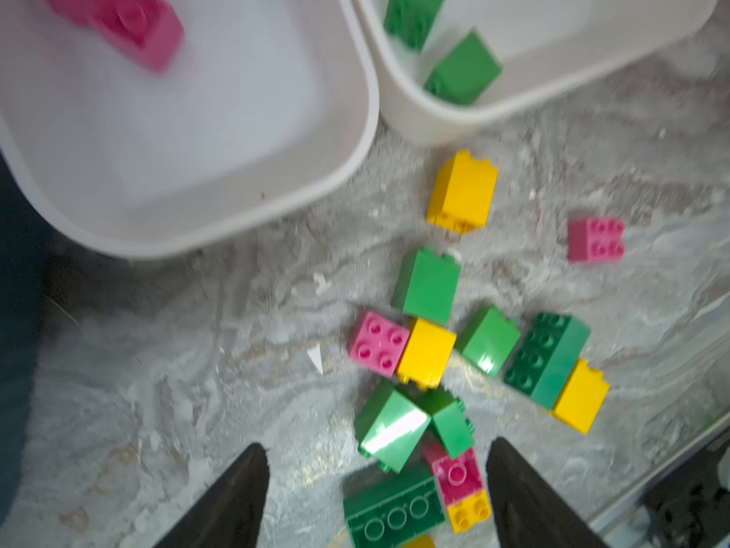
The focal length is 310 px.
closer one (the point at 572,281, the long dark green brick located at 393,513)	long dark green brick located at 393,513
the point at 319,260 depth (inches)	9
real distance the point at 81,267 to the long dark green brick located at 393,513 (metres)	0.25
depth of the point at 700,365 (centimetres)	27
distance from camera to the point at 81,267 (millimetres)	195
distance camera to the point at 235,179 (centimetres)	21
